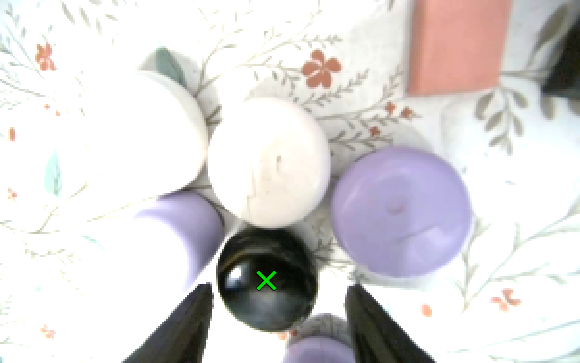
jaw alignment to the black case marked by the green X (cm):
0.7 left, 1.1 up
